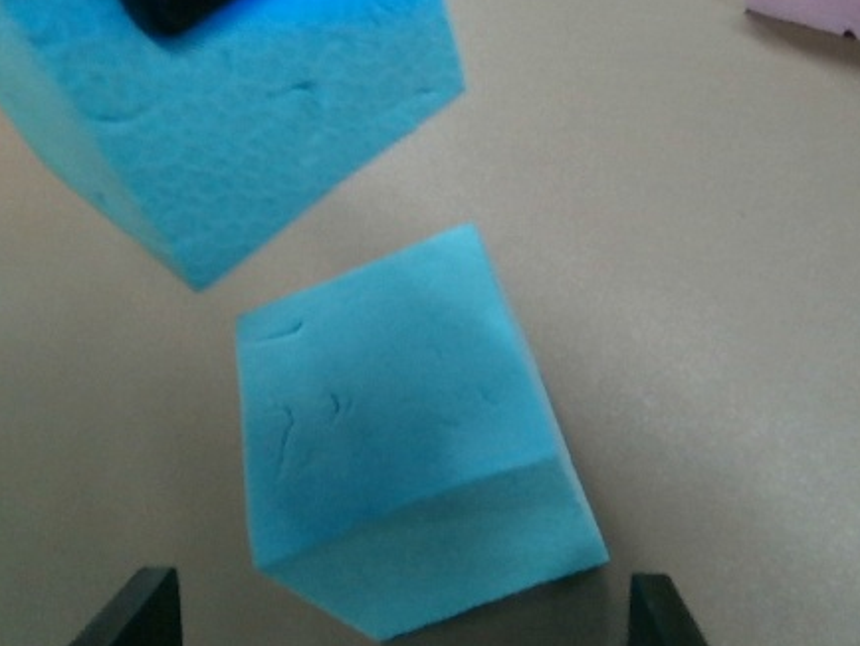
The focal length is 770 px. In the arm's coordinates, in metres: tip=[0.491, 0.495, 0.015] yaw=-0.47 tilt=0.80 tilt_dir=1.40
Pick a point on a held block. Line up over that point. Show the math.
Held block: at (203, 52)
Where the gripper would land: (412, 589)
Error right in the picture ≈ 0.007 m (measured in the arm's xy plane; from this camera angle, the point appears left of the landing spot)
Error up in the picture ≈ 0.043 m
Picture right, in the arm's axes = (cos(yaw), sin(yaw)) = (cos(-0.47), sin(-0.47)) = (0.892, -0.453)
Picture up, in the arm's axes = (-sin(yaw), cos(yaw)) = (0.453, 0.892)
Move = error right × picture right + error up × picture up = 0.007 × (0.892, -0.453) + 0.043 × (0.453, 0.892) = (0.026, 0.035) m
Target = tip + move = (0.491, 0.495) + (0.026, 0.035) = (0.517, 0.530) m
Distance to move = √(0.026² + 0.035²) = 0.044 m
Lined up to begin with (within 0.02 m)? 0.044 ≥ 0.02, so no
